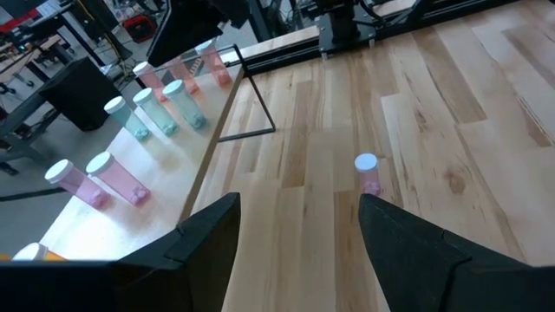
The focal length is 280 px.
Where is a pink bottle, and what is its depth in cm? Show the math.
Location: (105, 168)
Opposite edges: (93, 159), (148, 197)
Span in pixels = sqrt((148 - 93)^2 + (197 - 159)^2) = 67 px
Physical span: about 6.6 cm
Depth = focal length * physical span / span in pixels = 280 * 6.6 / 67 = 27.6 cm
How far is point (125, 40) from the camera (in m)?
4.31
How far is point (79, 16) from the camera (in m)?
3.59
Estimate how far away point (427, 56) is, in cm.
53.5
